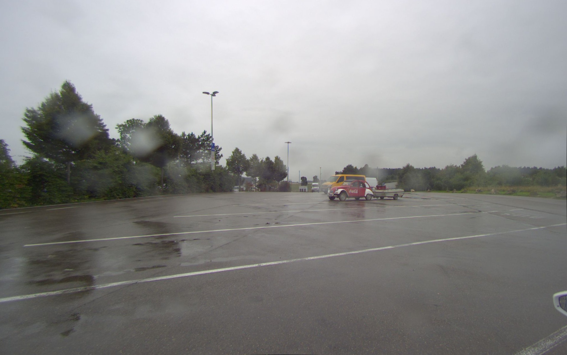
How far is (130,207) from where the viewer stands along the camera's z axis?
66.5 feet

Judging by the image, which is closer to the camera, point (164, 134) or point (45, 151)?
point (45, 151)

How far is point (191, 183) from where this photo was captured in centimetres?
2698

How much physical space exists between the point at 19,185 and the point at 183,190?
1266cm

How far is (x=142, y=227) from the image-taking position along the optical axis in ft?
70.7

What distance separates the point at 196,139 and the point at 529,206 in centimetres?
5410

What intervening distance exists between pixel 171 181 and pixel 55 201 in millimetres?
9553

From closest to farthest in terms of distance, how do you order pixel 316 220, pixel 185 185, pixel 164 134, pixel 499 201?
pixel 316 220
pixel 499 201
pixel 164 134
pixel 185 185

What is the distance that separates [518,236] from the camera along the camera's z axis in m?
8.12

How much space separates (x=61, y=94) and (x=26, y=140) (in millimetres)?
2963

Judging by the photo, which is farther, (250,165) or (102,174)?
(250,165)

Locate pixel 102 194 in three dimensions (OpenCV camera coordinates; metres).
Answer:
(-11.37, 0.89, 17.99)

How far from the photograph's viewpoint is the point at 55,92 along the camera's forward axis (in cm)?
1620

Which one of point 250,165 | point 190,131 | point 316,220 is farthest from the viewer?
point 190,131

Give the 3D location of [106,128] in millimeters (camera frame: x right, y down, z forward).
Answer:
(-34891, -9527, 56693)

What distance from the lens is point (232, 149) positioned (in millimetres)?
37519

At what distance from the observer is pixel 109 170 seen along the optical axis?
61.5 feet

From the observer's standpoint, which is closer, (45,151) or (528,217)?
(528,217)

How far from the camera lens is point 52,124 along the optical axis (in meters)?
15.2

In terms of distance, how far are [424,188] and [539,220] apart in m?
60.7

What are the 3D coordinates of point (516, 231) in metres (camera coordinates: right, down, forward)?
(7.12, 1.54, 8.98)

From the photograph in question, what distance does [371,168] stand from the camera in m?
58.9

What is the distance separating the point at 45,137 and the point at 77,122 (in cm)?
166
